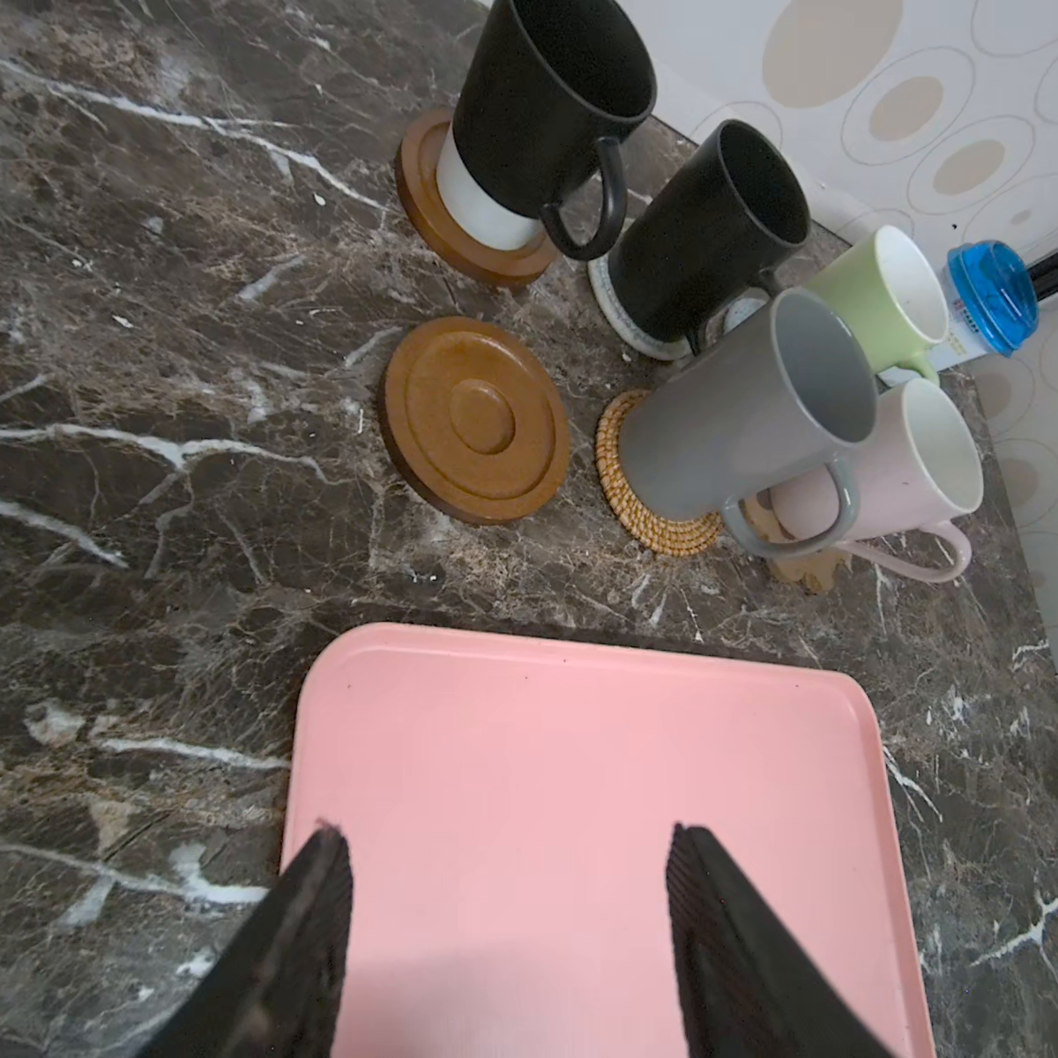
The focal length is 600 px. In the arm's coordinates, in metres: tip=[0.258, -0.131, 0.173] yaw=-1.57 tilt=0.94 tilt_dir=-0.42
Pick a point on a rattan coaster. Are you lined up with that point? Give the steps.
Rattan coaster: pixel (671, 538)
Spot straight below the gripper: (299, 818)
Gap right in the picture: about 0.208 m
Gap up in the picture: about 0.140 m
Picture right, in the arm's axes = (cos(yaw), sin(yaw)) = (cos(-1.57), sin(-1.57)) = (0.001, -1.000)
Picture up, in the arm's axes = (-sin(yaw), cos(yaw)) = (1.000, 0.001)
Move = gap right * picture right + gap up * picture up = 0.208 * (0.001, -1.000) + 0.140 * (1.000, 0.001) = (0.140, -0.208) m
Target = tip + move = (0.258, -0.131) + (0.140, -0.208) = (0.398, -0.339) m
Length of the move = sqrt(0.140^2 + (-0.208)^2) = 0.251 m
Lined up (within 0.02 m)? 0.251 >= 0.02, so no
